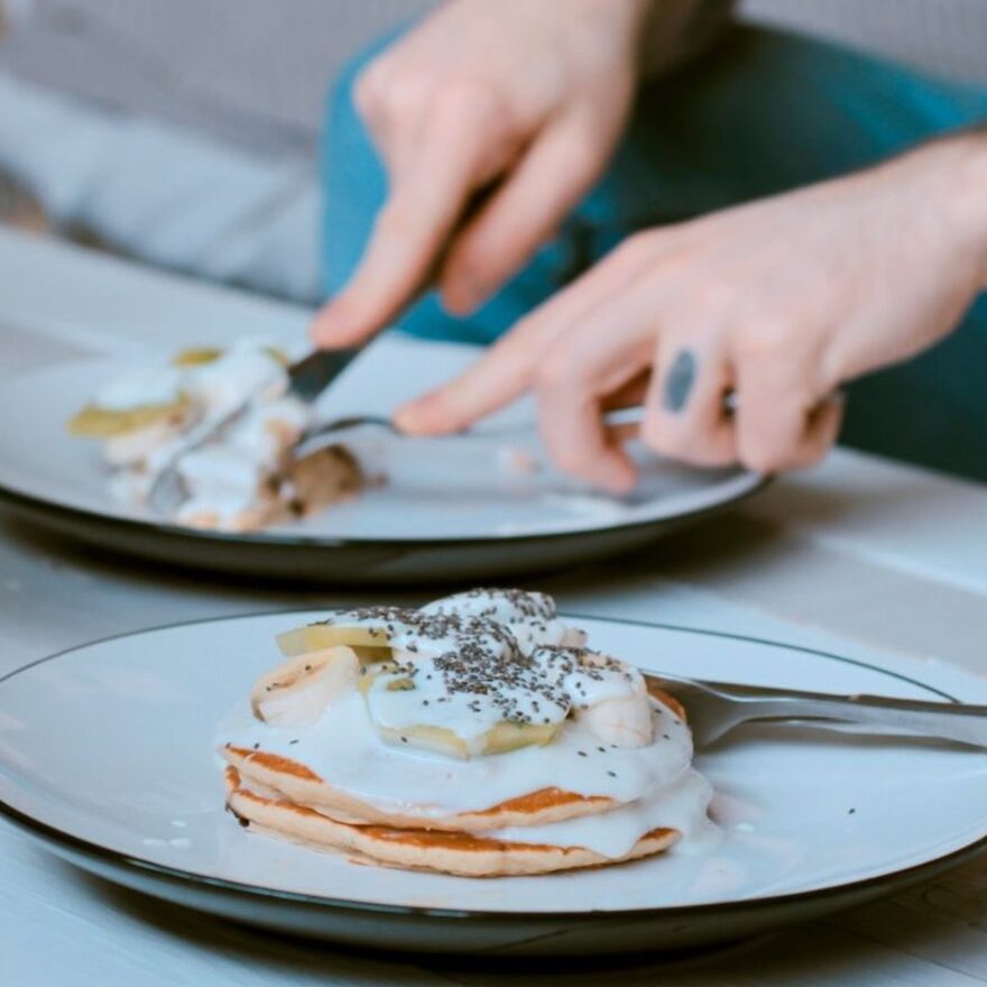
Checking: how far is the fork seen at <385, 423> from my camera right now, in inches?
Answer:
33.6 inches
depth check: the spot at pixel <117, 824> beyond the spot at pixel <646, 474>? Return a boolean.
Answer:
false
distance camera the spot at pixel <533, 340>
[inches]
Answer:
34.1 inches
Any idea how far the fork seen at <385, 423> is from the spot at pixel <117, 824>, in inches?
Answer:
11.6 inches
Between the spot at pixel <642, 261> and the spot at pixel <533, 340>, how far is it, in inches?
Answer:
1.7 inches
